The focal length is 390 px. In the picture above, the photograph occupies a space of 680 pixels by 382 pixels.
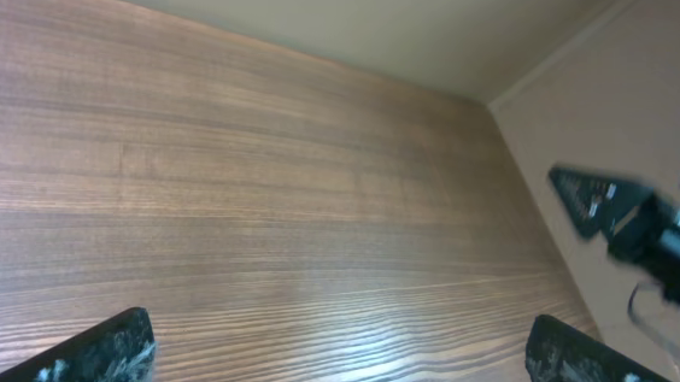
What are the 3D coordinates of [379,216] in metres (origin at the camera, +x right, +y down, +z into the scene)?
(0.069, 0.044, 0.685)

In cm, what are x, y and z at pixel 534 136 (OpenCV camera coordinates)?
(51.0, -14.2, 101.3)

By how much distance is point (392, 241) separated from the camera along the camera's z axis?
26.42 inches

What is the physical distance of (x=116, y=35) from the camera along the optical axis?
0.586m

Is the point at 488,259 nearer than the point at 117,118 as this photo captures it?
No

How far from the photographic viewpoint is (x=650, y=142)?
806 millimetres

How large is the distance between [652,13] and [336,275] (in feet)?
2.848

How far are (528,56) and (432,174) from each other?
1.459 ft

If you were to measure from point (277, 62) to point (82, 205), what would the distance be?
434 millimetres

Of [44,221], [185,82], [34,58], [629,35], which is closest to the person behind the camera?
[44,221]

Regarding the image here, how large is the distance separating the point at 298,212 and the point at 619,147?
29.16 inches

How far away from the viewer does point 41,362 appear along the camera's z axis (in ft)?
0.214

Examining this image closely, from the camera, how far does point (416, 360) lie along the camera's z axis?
22.72 inches

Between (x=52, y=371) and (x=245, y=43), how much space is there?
739mm

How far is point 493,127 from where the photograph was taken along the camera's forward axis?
108.8 centimetres

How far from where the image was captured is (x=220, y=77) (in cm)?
65.1

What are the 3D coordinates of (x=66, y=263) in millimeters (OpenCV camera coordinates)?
(-288, 76, 412)

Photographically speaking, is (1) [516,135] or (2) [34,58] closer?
(2) [34,58]

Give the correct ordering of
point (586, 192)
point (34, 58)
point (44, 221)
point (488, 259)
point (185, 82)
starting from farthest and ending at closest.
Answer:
1. point (488, 259)
2. point (185, 82)
3. point (34, 58)
4. point (44, 221)
5. point (586, 192)

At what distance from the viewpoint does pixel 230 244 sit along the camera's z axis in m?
0.517

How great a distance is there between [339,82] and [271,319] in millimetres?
510

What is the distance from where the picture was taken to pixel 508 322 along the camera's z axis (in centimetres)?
72.4

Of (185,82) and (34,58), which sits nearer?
(34,58)
